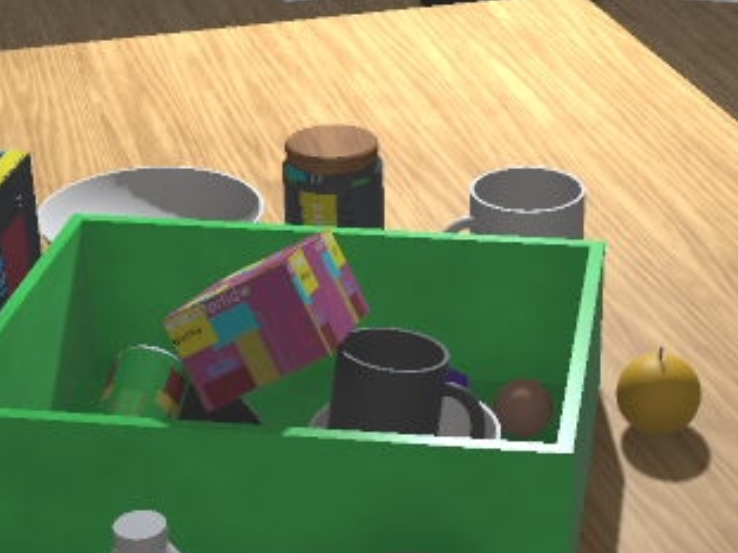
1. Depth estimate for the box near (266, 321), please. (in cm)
120 cm.
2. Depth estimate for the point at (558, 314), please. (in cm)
141 cm.
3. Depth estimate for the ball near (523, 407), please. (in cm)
134 cm.
